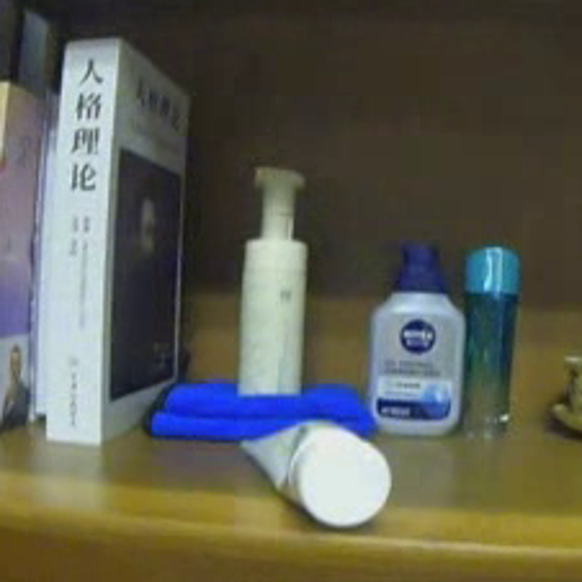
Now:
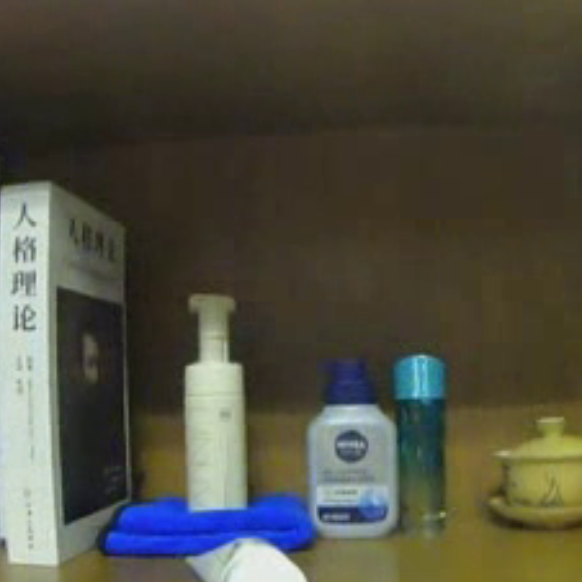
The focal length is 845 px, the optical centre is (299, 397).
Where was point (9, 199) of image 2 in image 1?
[74, 55]
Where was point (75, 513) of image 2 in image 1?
[121, 390]
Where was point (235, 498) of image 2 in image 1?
[290, 383]
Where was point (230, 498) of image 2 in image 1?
[284, 383]
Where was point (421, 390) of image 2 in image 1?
[492, 283]
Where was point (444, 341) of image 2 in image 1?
[518, 239]
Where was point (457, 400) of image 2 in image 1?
[528, 299]
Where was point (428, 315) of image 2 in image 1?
[502, 214]
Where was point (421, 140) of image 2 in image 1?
[505, 35]
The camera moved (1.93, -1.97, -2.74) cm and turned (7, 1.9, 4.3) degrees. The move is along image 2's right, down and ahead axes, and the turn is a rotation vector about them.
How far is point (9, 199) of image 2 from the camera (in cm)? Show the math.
Match in image 1: (74, 55)
Lens distortion: too large to triangulate
Depth by eye ≈ 50.8 cm
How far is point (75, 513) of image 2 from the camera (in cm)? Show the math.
Match in image 1: (121, 390)
Lens distortion: too large to triangulate
Depth by eye ≈ 52.8 cm
